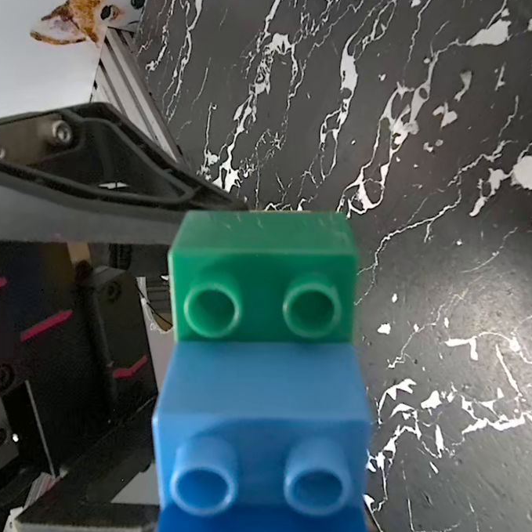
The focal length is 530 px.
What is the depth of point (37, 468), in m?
0.17
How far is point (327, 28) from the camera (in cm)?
36.5
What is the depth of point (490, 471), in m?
0.28
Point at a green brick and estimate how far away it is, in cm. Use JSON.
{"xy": [260, 269], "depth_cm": 8.9}
